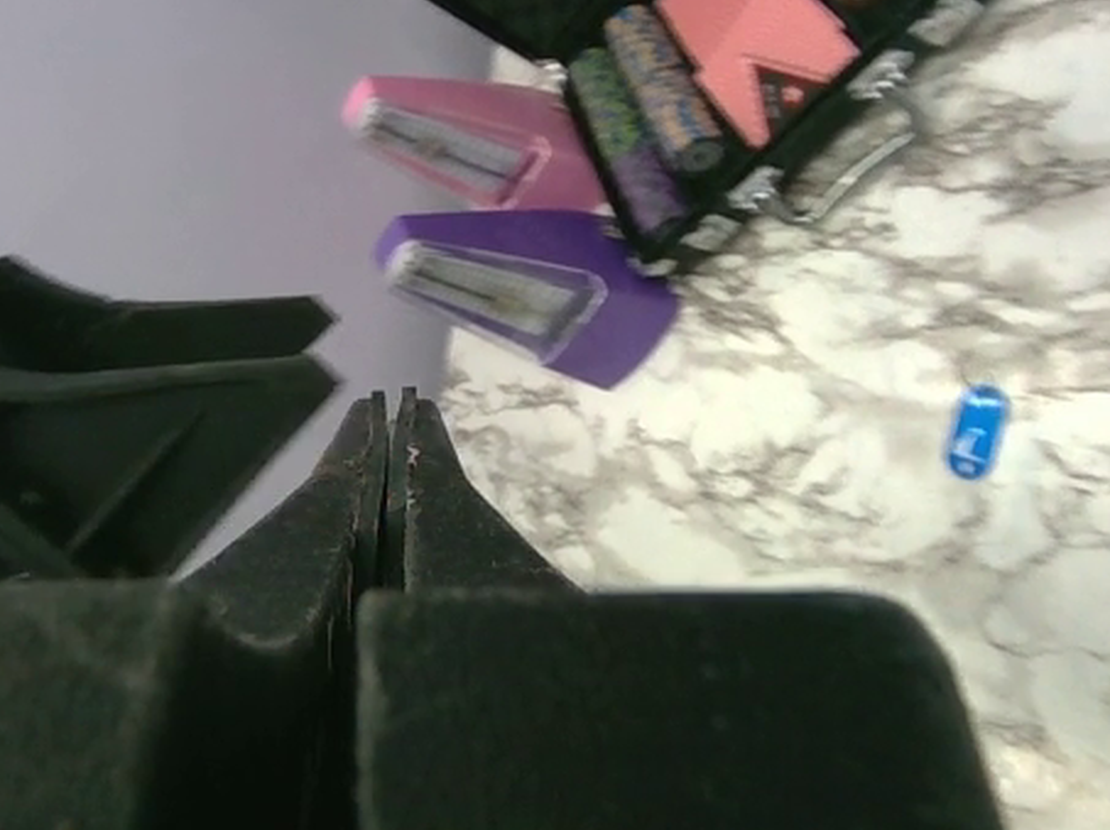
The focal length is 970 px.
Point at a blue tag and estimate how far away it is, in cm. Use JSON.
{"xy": [983, 405], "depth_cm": 48.6}
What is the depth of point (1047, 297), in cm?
47.1
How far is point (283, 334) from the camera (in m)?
0.347
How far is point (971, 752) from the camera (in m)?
0.032
